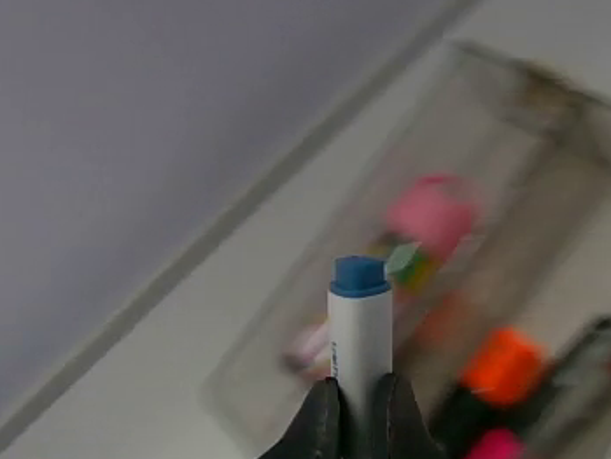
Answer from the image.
(1) closer one? the point at <240, 438> / the point at <235, 98>
Solution: The point at <240, 438>
(2) Seen from the camera, which is farther off, the point at <188, 351> or the point at <589, 375>?
Solution: The point at <188, 351>
(3) Range to the point at <470, 242>? Use centimeters.
Solution: Approximately 34.8 cm
